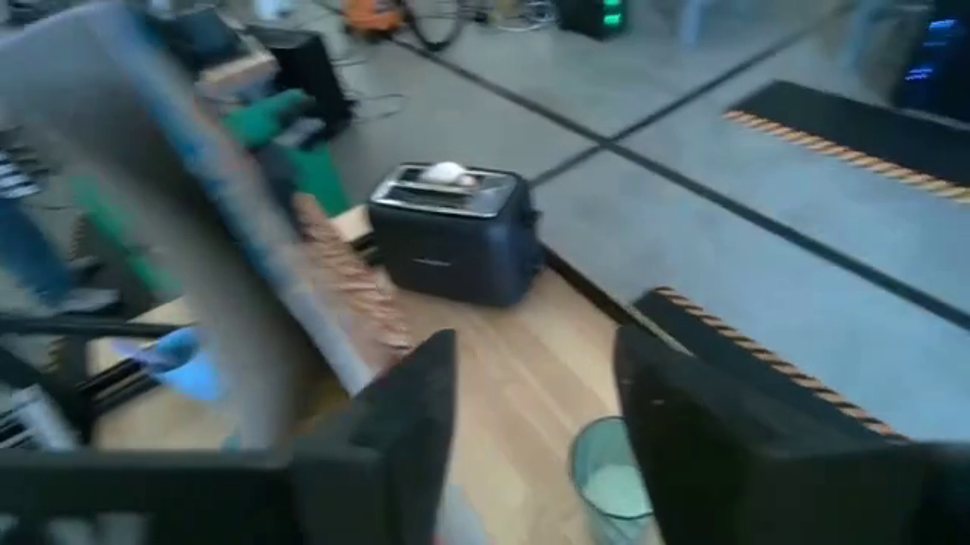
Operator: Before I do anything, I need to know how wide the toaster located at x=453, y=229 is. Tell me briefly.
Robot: To fit around the toaster located at x=453, y=229, the fingers should spread 25.1 centimeters.
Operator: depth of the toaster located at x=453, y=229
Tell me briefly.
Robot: The toaster located at x=453, y=229 sits 66.3 centimeters from the camera.
